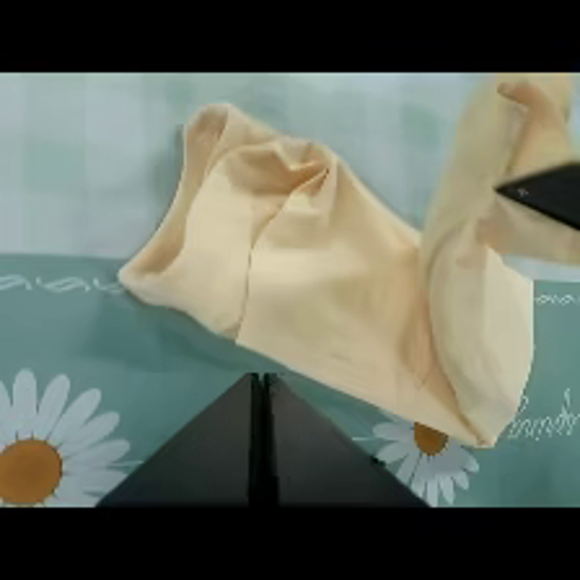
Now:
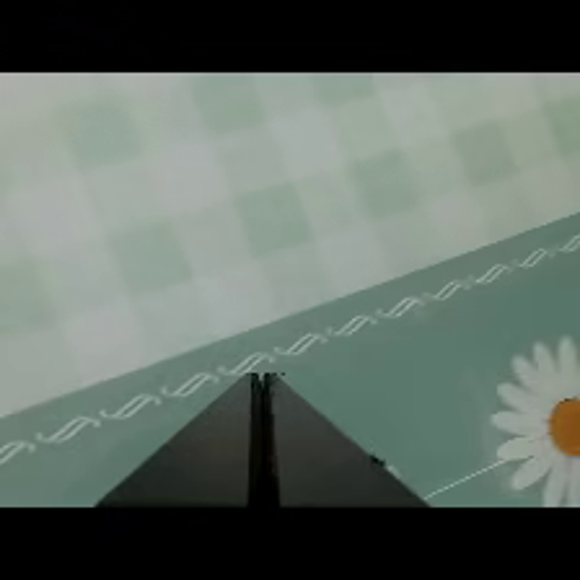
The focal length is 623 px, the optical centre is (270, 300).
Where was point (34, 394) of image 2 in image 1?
[47, 248]
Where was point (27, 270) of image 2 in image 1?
[74, 151]
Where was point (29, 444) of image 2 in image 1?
[30, 285]
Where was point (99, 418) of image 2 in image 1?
[92, 287]
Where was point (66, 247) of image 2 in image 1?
[109, 147]
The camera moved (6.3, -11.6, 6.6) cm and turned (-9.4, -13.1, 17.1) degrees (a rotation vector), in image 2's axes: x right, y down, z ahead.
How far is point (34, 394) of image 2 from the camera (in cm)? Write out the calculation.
Match in image 1: (47, 248)
Lens distortion: small
With the camera's turn undone = (47, 248) rotated by (9.4, 13.1, -17.1) degrees = (174, 195)
Shift in y = 195 - 394 = -199 px
Pixels from centre = 195 - 300 = -105 px
Depth = (focal length · move down - pixels from centre · move ahead) / shift = (623 · (-11.6) - (-105) · 6.6) / (-199) = (-7226.8 - (-693)) / (-199) = -6533.8 / (-199) = 32.8 cm
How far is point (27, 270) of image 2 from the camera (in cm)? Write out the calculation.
Match in image 1: (74, 151)
Lens distortion: small
With the camera's turn undone = (74, 151) rotated by (9.4, 13.1, -17.1) degrees = (166, 94)
Shift in y = 94 - 270 = -176 px
Pixels from centre = 94 - 300 = -206 px
Depth = (focal length · move down - pixels from centre · move ahead) / shift = (623 · (-11.6) - (-206) · 6.6) / (-176) = (-7226.8 - (-1359.6)) / (-176) = -5867.2 / (-176) = 33.3 cm
